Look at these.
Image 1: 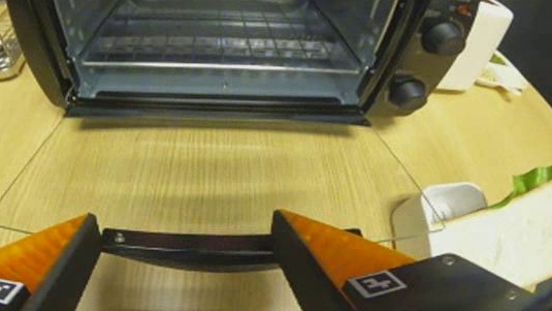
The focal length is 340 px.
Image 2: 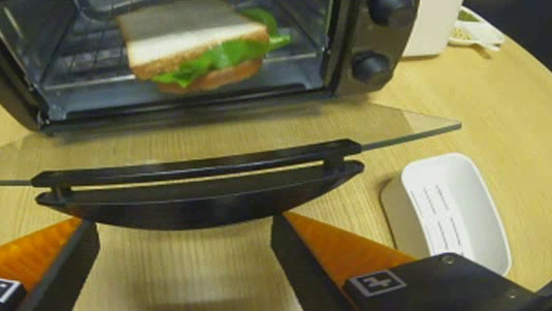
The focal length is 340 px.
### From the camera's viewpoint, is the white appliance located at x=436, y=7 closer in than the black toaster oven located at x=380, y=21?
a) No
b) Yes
a) No

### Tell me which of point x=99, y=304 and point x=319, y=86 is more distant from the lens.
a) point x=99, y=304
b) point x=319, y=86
b) point x=319, y=86

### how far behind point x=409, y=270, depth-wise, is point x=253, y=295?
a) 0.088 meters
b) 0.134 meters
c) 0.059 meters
b) 0.134 meters

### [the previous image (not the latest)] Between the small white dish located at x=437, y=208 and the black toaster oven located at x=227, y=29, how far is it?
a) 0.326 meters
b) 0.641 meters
a) 0.326 meters

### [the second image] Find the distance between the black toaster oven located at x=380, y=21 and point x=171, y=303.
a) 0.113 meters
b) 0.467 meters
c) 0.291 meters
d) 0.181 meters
c) 0.291 meters

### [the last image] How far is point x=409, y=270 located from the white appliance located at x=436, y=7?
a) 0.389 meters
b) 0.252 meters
a) 0.389 meters

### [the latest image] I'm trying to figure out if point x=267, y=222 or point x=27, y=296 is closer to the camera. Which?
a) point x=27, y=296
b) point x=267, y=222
a) point x=27, y=296

